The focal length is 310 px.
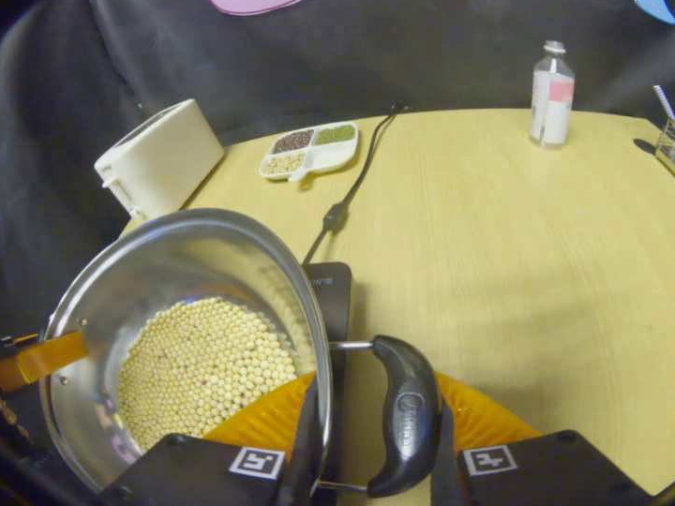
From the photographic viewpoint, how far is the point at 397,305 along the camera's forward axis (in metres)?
0.26

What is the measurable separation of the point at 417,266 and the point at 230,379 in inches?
7.76

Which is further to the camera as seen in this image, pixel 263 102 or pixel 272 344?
pixel 263 102

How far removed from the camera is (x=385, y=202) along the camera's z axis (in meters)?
0.35

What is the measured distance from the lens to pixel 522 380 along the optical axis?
179 mm

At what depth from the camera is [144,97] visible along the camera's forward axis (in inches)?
18.93

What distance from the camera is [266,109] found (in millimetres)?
543

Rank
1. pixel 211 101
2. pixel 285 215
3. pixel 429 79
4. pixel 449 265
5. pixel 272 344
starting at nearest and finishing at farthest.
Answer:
pixel 272 344, pixel 449 265, pixel 285 215, pixel 429 79, pixel 211 101

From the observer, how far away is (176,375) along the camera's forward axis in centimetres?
19.3

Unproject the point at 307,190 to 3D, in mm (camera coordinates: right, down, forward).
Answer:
(-42, -94, 397)

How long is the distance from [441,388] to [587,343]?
0.565ft

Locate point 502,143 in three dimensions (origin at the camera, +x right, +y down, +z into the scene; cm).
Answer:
(24.5, -18.8, 37.9)

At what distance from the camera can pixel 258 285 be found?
0.686 feet

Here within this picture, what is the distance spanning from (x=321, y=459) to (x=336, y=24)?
0.60m

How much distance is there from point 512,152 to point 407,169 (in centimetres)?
16.2

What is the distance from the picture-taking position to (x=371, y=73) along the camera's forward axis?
45.7 centimetres

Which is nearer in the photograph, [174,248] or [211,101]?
[174,248]

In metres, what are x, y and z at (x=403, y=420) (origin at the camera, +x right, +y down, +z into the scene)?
(0.022, 0.069, 0.092)

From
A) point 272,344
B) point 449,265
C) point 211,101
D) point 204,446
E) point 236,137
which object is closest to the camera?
point 204,446

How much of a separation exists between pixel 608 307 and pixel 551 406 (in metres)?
0.12

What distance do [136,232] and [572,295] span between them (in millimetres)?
384

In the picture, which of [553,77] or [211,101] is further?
[211,101]

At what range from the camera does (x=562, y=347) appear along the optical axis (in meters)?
0.18
